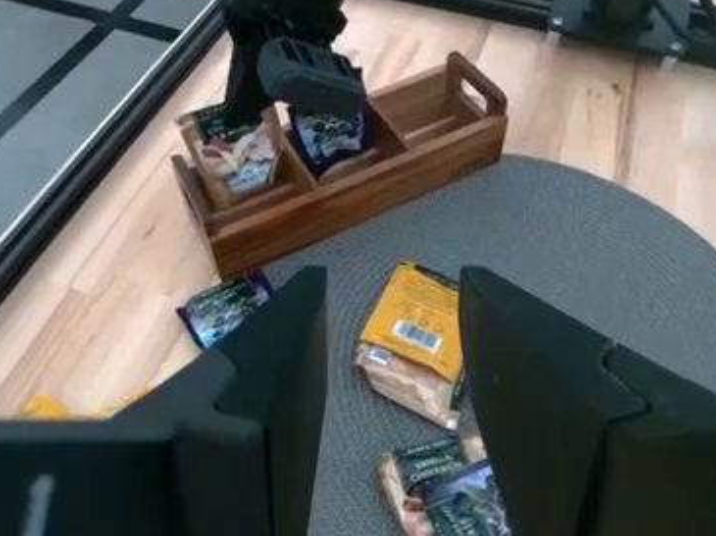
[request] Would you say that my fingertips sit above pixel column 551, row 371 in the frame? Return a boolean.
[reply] True
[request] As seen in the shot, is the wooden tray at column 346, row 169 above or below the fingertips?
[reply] Above
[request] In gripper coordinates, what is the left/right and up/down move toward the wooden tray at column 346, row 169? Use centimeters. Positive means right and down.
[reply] (-0.6, 9.9)
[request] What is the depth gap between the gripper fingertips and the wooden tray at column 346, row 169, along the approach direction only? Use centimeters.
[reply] 37.0
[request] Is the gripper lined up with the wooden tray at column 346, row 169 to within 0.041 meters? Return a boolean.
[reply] False
